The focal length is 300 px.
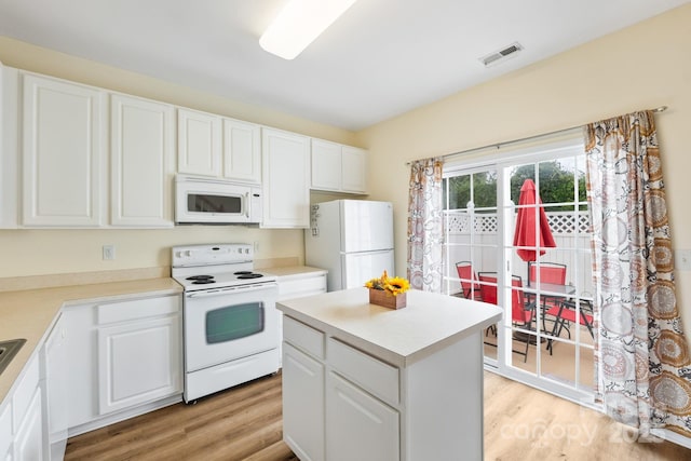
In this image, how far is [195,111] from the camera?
8.60 feet

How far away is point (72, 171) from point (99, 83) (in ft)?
2.66

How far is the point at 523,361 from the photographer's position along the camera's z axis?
2.74 metres

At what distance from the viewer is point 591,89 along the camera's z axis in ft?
7.16

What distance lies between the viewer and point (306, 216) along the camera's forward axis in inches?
132

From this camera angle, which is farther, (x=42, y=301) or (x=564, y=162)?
(x=564, y=162)

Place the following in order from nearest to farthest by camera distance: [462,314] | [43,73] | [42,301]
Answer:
[462,314] → [42,301] → [43,73]

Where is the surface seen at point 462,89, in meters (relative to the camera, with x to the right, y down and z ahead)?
(1.12, -1.35, 2.90)

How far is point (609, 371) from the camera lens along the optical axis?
204 cm

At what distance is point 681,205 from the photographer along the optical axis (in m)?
1.85

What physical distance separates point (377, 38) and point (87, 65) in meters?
2.25

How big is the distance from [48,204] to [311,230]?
2178 millimetres

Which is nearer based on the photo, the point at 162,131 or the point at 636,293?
the point at 636,293

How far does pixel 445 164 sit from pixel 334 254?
4.79ft

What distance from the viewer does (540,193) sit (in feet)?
8.25

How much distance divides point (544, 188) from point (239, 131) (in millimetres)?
2722

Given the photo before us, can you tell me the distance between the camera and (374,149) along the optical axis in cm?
389

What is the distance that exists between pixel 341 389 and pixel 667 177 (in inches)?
91.9

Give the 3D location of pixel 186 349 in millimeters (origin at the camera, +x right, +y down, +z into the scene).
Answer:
(-1186, 884, 2268)

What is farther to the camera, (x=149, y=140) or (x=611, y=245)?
(x=149, y=140)

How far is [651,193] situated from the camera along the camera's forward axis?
74.9 inches

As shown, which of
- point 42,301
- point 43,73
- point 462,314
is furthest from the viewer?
point 43,73

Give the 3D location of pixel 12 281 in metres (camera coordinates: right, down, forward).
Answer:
(-2.32, 0.35, 2.12)
